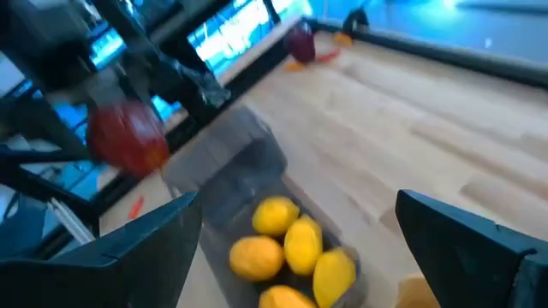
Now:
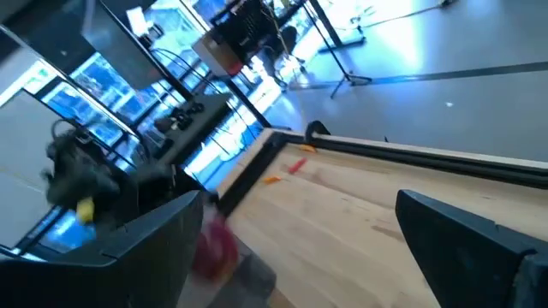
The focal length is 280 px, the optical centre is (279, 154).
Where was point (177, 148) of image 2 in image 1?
[187, 16]
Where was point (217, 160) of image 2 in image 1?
[221, 55]
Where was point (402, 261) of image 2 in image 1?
[439, 167]
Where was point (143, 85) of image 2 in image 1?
out of view
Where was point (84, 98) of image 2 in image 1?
out of view
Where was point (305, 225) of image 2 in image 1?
[328, 118]
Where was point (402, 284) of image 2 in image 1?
[433, 189]
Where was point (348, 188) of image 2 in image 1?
[386, 87]
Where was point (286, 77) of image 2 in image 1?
out of view
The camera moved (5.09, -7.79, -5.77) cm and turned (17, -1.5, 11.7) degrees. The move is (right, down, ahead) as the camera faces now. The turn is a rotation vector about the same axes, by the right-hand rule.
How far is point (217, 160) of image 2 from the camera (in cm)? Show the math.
Same point in image 1: (221, 55)
Lens distortion: small
Corrected for the turn = (221, 55) rotated by (-17, 1.5, -11.7) degrees = (222, 154)
Disparity in y = 154 − 160 = -6 px, too small to triangulate
Estimated depth ≈ 324.1 cm
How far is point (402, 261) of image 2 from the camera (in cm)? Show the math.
Same point in image 1: (439, 167)
Lens distortion: small
Corrected for the turn = (439, 167) rotated by (-17, 1.5, -11.7) degrees = (464, 218)
Disparity in x = 464 − 402 = 62 px
Pixels from centre = 464 − 279 = 185 px
Depth = (focal length × move right − pixels from centre × move ahead) / disparity = (280 × 5.09 − 185 × (-5.77)) / 62 = (1425.2 − (-1067.45)) / 62 = 2492.65 / 62 = 40.2 cm
